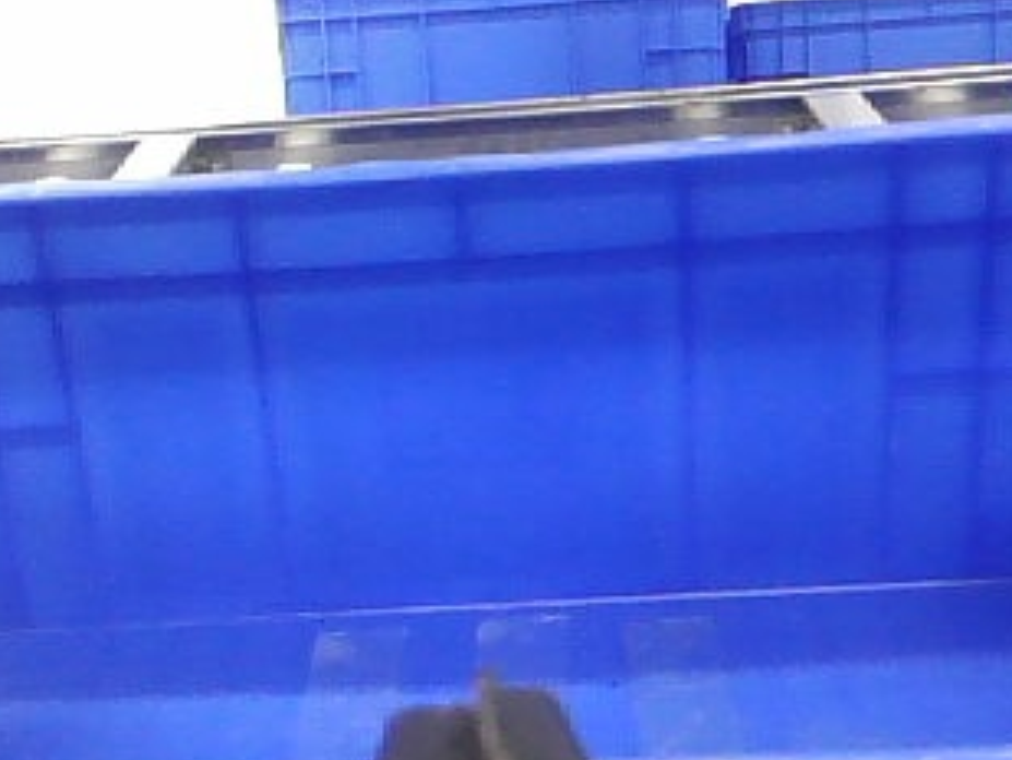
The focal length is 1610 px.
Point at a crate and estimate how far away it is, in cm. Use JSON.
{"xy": [640, 24], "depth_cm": 153.6}
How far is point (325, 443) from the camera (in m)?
0.534
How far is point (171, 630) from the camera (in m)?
0.559
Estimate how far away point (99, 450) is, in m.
0.538
